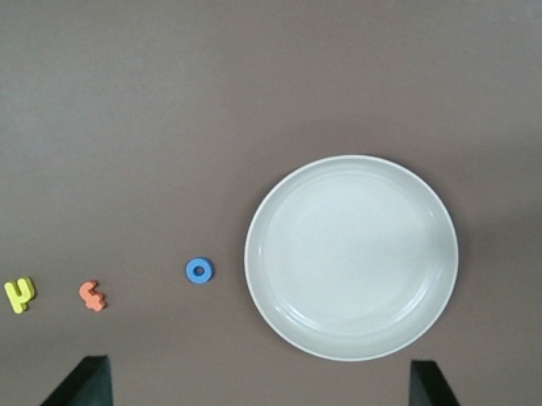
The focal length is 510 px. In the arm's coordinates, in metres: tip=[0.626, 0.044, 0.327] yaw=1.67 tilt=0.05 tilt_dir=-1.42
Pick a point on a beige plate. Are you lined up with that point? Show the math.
Beige plate: pixel (349, 256)
Where the gripper would land: (300, 208)
Gap right in the picture ~ 0.046 m
Gap up in the picture ~ -0.048 m
Picture right, in the arm's axes = (cos(yaw), sin(yaw)) = (cos(1.67), sin(1.67)) = (-0.099, 0.995)
Picture up, in the arm's axes = (-sin(yaw), cos(yaw)) = (-0.995, -0.099)
Move = gap right * picture right + gap up * picture up = 0.046 * (-0.099, 0.995) + (-0.048) * (-0.995, -0.099) = (0.043, 0.051) m
New position = tip + move = (0.626, 0.044) + (0.043, 0.051) = (0.669, 0.095) m
Length of the move = sqrt(0.043**2 + 0.051**2) = 0.067 m
Lined up (within 0.02 m)? 0.067 >= 0.02, so no
